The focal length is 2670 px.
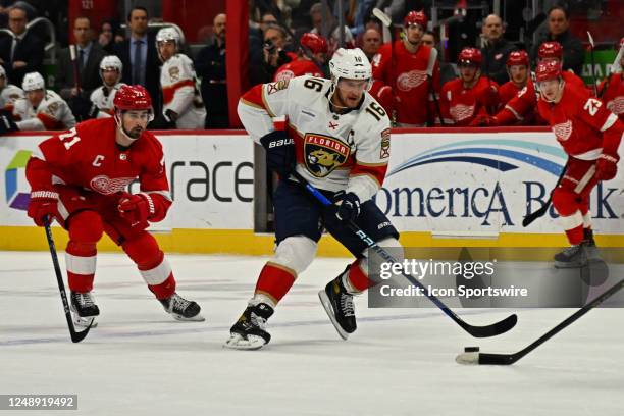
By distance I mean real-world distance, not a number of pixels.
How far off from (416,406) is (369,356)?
2.32 metres

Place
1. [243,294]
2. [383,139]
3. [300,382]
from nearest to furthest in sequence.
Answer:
[300,382], [383,139], [243,294]

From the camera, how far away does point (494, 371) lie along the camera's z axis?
955 cm

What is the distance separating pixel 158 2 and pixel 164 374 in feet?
41.6

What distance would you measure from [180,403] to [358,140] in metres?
3.39

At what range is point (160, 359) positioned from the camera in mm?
10203

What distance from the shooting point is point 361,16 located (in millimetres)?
19969

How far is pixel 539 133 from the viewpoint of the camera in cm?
1889

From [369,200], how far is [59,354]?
6.10 ft

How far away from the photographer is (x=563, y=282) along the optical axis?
16797 mm

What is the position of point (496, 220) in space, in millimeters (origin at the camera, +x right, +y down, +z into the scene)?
(1310, 91, 19000)

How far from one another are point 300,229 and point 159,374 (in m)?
2.06

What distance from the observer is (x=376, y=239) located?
1158 cm

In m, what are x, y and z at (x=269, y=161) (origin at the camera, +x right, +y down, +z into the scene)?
(-0.19, -0.20, 11.67)

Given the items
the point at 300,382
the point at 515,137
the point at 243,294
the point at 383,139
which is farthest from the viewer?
the point at 515,137

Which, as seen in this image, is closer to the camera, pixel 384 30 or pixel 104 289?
pixel 104 289

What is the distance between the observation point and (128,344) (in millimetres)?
11187

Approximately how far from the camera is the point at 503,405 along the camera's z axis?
819 centimetres

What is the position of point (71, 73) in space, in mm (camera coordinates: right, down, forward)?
(-2059, -1150, 22891)

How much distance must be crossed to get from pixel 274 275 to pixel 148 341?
682mm

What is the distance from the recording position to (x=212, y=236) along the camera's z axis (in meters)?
20.8

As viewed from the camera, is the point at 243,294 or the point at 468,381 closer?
the point at 468,381

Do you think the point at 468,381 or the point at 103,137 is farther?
the point at 103,137
